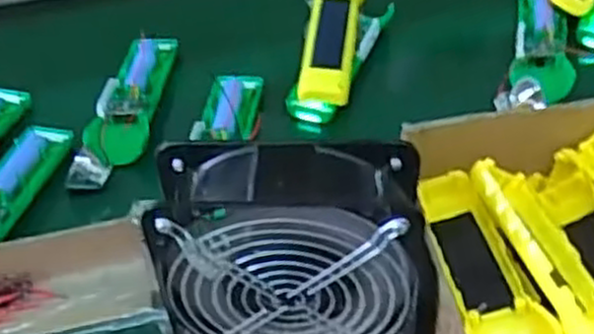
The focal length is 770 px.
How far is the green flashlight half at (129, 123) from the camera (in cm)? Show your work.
Opposite edges: (151, 37), (92, 190)
True size ≈ 14.3 cm
Size in the image = √((151 - 92)² + (190 - 37)²) = 164 px
Depth = focal length × true size / size in the image = 770 × 14.3 / 164 = 67.1 cm
